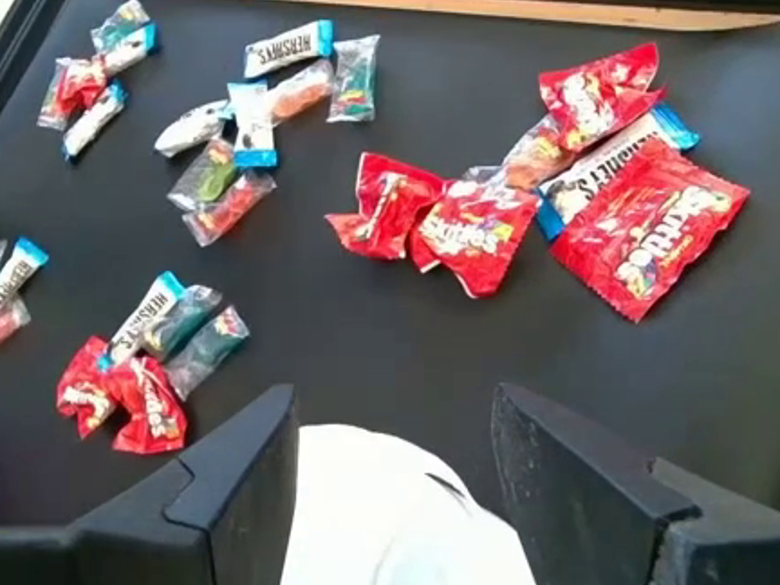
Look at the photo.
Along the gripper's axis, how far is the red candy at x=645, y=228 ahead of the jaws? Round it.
21 cm
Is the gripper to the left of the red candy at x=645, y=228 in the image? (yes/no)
Yes
